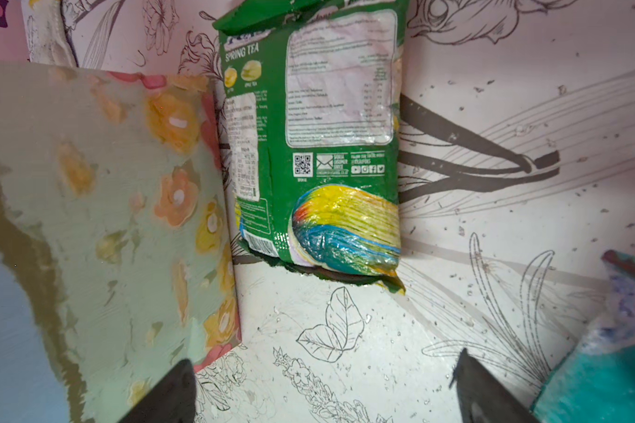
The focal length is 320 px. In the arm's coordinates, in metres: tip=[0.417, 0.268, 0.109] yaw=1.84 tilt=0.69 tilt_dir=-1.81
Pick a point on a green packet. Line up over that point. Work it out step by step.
Green packet: at (309, 49)
Where the gripper would land: (425, 272)
Offset right in the image ≈ -0.054 m
Offset up in the image ≈ 0.109 m
Image right, in the arm's axes = (cos(yaw), sin(yaw)) = (cos(1.84), sin(1.84)) = (-0.266, 0.964)
Image up, in the arm's axes = (-sin(yaw), cos(yaw)) = (-0.964, -0.266)
Move = offset right × image right + offset up × image up = -0.054 × (-0.266, 0.964) + 0.109 × (-0.964, -0.266) = (-0.091, -0.081) m
New position = tip + move = (0.417, 0.268) + (-0.091, -0.081) = (0.326, 0.187) m
Length of the move = √((-0.091)² + (-0.081)²) = 0.122 m
Lined up already (within 0.02 m)? 0.122 ≥ 0.02, so no
